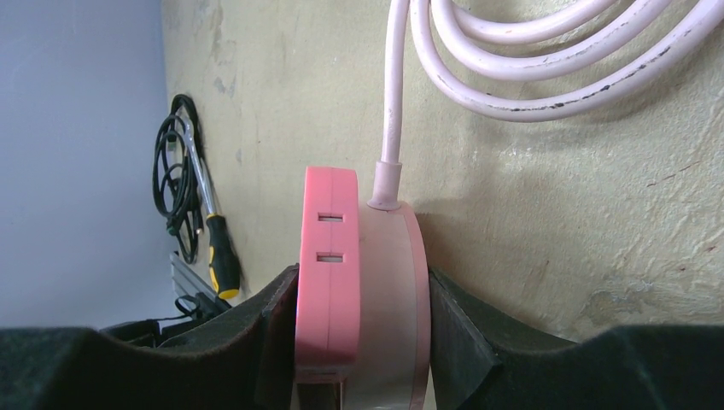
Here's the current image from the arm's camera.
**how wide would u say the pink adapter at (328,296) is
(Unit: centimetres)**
1.6

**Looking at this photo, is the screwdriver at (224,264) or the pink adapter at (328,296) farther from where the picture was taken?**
screwdriver

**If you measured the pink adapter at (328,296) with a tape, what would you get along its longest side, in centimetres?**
6.3

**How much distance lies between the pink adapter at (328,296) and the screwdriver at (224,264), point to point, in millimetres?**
334

